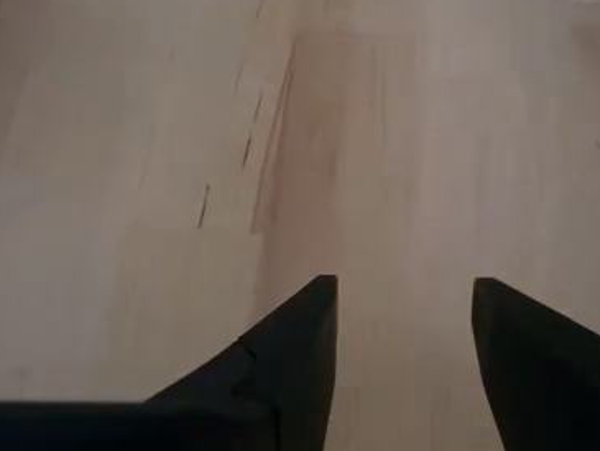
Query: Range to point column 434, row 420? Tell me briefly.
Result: Approximately 147 millimeters.
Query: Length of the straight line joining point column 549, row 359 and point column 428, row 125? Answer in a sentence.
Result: I'd say 111 millimeters.
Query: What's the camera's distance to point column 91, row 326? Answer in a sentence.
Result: Its depth is about 169 millimeters.
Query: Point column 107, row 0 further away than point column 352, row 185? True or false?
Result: true
